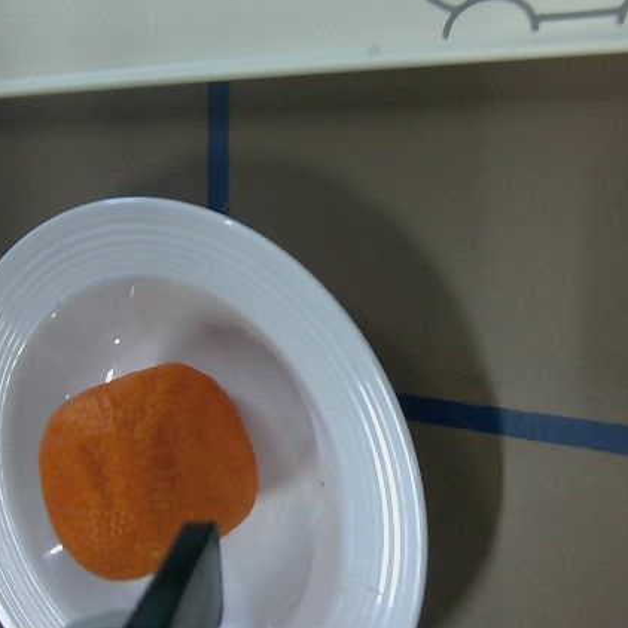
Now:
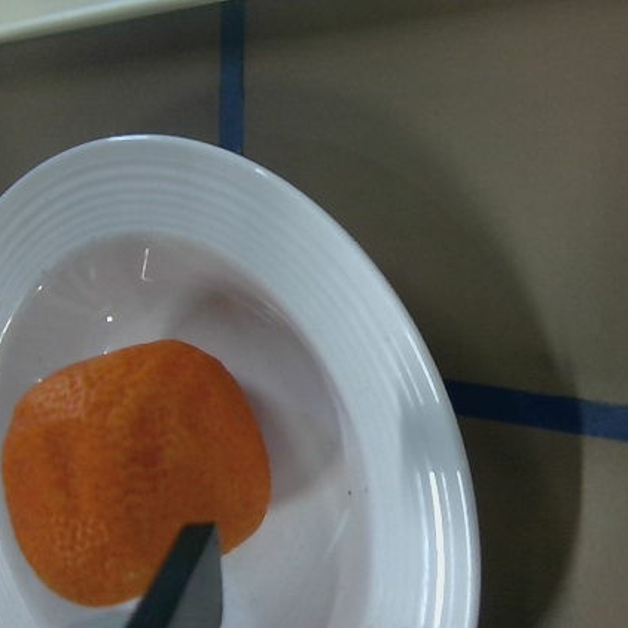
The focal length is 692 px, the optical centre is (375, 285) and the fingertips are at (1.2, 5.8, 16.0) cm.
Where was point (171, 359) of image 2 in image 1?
[178, 381]
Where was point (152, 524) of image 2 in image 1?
[171, 514]
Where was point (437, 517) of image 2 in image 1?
[394, 502]
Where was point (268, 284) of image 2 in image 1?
[256, 320]
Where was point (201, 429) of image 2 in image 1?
[205, 437]
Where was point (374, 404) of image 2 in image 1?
[344, 417]
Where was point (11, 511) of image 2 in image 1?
[49, 506]
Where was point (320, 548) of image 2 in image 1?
[299, 528]
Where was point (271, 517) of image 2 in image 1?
[259, 504]
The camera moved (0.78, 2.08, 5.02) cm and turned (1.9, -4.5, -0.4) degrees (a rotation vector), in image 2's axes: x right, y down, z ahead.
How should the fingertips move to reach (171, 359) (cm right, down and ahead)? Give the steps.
In image 1: (178, 381)
Lens distortion: small
Corrected for the turn = (178, 381) rotated by (-1.9, 4.5, 0.4) degrees = (234, 401)
Parallax in x = 234 - 171 = 63 px
Pixels from centre = 234 - 375 = -141 px
Depth = (focal length · move right - pixels from centre · move ahead) / parallax = (692 · 0.78 - (-141) · 5.02) / 63 = (539.76 - (-707.82)) / 63 = 1247.58 / 63 = 19.8 cm
Right of the camera = (x - centre x) · depth / focal length = (171 - 375) · 19.8 / 692 = -5.8 cm
Down from the camera = (y - centre y) · depth / focal length = (359 - 285) · 19.8 / 692 = 2.1 cm
From the fingertips = (right, down, depth) - fingertips = (-5.8, 2.1, 19.8) - (1.2, 5.8, 16.0) = (-7.0, -3.7, 3.8) cm
Would the fingertips close on that exact spot? no
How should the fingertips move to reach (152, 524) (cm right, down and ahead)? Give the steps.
In image 1: (171, 514)
Lens distortion: small
Corrected for the turn = (171, 514) rotated by (-1.9, 4.5, 0.4) degrees = (225, 534)
Parallax in x = 225 - 152 = 73 px
Pixels from centre = 225 - 375 = -150 px
Depth = (focal length · move right - pixels from centre · move ahead) / parallax = (692 · 0.78 - (-150) · 5.02) / 73 = (539.76 - (-753)) / 73 = 1292.76 / 73 = 17.7 cm
Right of the camera = (x - centre x) · depth / focal length = (152 - 375) · 17.7 / 692 = -5.7 cm
Down from the camera = (y - centre y) · depth / focal length = (524 - 285) · 17.7 / 692 = 6.1 cm
From the fingertips = (right, down, depth) - fingertips = (-5.7, 6.1, 17.7) - (1.2, 5.8, 16.0) = (-6.9, 0.3, 1.7) cm
Would the fingertips close on that exact spot? no
